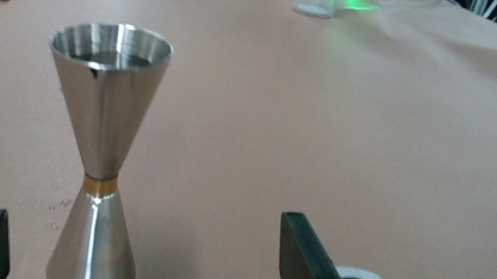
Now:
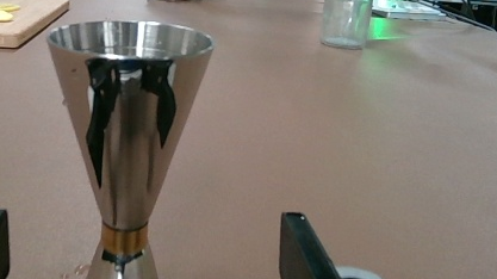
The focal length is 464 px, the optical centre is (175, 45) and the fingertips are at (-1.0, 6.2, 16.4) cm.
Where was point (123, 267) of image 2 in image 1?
[98, 205]
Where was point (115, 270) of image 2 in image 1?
[92, 206]
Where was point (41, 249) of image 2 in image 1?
[33, 186]
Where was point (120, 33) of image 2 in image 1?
[104, 35]
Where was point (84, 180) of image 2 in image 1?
[68, 131]
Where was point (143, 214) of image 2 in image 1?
[115, 168]
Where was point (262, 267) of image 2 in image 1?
[208, 209]
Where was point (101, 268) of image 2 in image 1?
[82, 205]
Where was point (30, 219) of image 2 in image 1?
[23, 162]
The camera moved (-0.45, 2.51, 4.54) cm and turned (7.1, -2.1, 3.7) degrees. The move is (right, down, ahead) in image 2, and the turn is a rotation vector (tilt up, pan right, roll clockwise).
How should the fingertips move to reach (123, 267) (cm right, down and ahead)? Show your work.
In image 1: (98, 205)
Lens distortion: small
Corrected for the turn = (98, 205) rotated by (-7.1, 2.1, -3.7) degrees = (125, 276)
Parallax in y = 276 - 267 = 9 px, too small to triangulate
Depth ≈ 14.7 cm
Right of the camera = (x - centre x) * depth / focal length = (123 - 175) * 14.7 / 464 = -1.6 cm
Down from the camera = (y - centre y) * depth / focal length = (267 - 45) * 14.7 / 464 = 7.0 cm
Offset = (right, down, depth) - fingertips = (-1.6, 7.0, 14.7) - (-1.0, 6.2, 16.4) = (-0.6, 0.8, -1.7) cm
Between the fingers? yes
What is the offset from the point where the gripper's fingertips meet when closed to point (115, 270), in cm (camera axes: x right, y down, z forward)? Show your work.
In image 1: (92, 206)
Lens distortion: small
Corrected for the turn = (92, 206) rotated by (-7.1, 2.1, -3.7) degrees = (118, 277)
Parallax in y = 277 - 270 = 7 px, too small to triangulate
Depth ≈ 14.7 cm
Right of the camera = (x - centre x) * depth / focal length = (115 - 175) * 14.7 / 464 = -1.9 cm
Down from the camera = (y - centre y) * depth / focal length = (270 - 45) * 14.7 / 464 = 7.1 cm
Offset = (right, down, depth) - fingertips = (-1.9, 7.1, 14.7) - (-1.0, 6.2, 16.4) = (-0.9, 0.9, -1.7) cm
Between the fingers? yes
